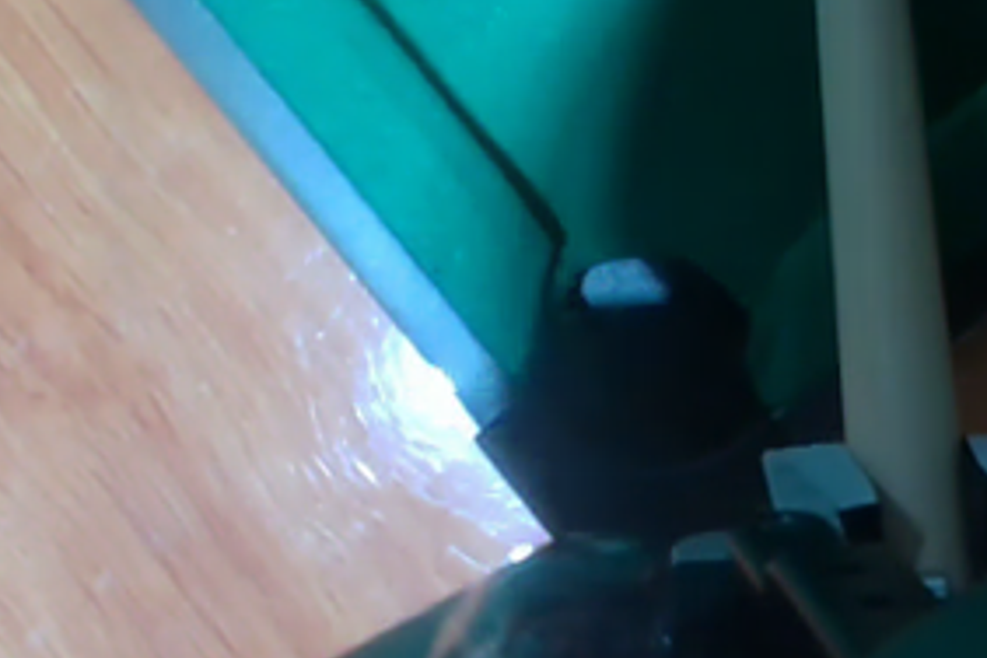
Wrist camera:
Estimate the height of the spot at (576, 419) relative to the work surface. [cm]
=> 7.4 cm
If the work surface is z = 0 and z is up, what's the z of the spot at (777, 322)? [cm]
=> 6.5 cm
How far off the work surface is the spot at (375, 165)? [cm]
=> 7.2 cm
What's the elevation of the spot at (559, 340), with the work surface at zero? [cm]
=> 6.9 cm
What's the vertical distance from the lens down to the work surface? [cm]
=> 32.1 cm
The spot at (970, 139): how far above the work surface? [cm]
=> 7.2 cm
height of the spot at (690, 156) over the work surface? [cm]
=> 5.5 cm
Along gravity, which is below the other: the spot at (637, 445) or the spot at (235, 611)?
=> the spot at (235, 611)
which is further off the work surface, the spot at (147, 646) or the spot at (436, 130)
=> the spot at (436, 130)
